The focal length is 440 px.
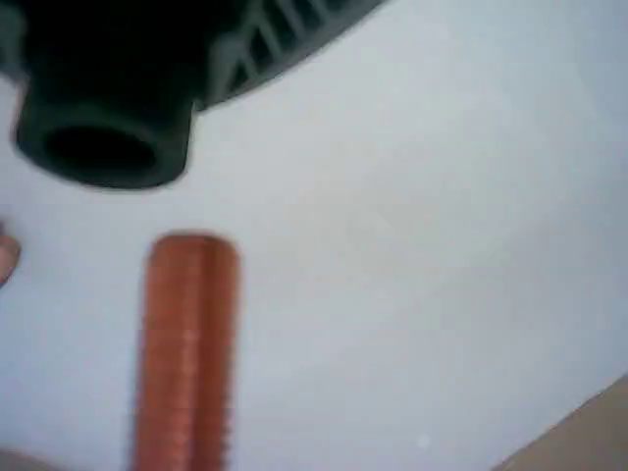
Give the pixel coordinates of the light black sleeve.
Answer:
(103, 109)

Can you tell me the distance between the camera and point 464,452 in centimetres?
18.3
